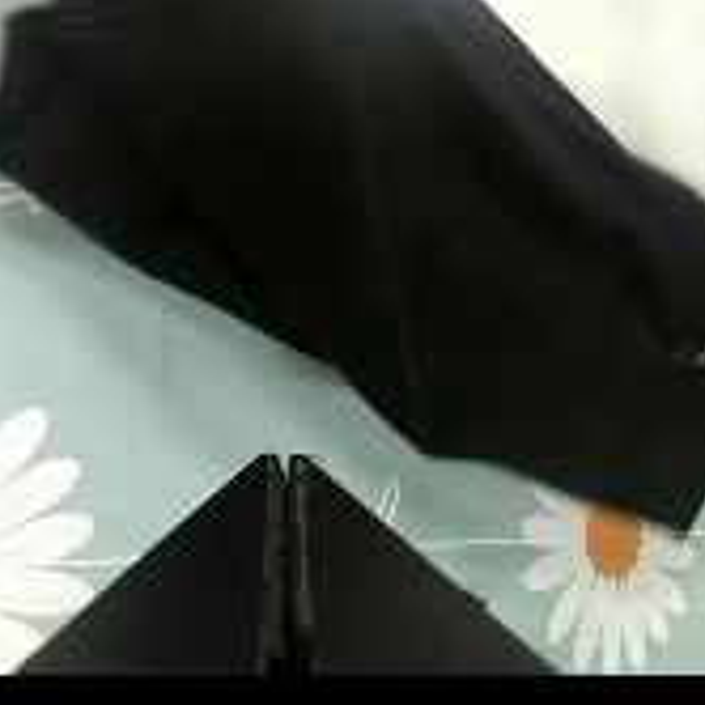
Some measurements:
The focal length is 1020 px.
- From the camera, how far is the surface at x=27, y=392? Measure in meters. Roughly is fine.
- 0.31 meters
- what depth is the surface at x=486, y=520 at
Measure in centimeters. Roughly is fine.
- 42 centimeters
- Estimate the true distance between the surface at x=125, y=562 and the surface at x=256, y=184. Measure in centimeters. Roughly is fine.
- 13 centimeters
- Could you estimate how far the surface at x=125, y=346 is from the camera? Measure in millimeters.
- 334 millimeters
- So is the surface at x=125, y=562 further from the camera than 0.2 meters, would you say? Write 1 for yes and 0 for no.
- 1
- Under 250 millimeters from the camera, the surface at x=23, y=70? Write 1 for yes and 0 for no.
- 0
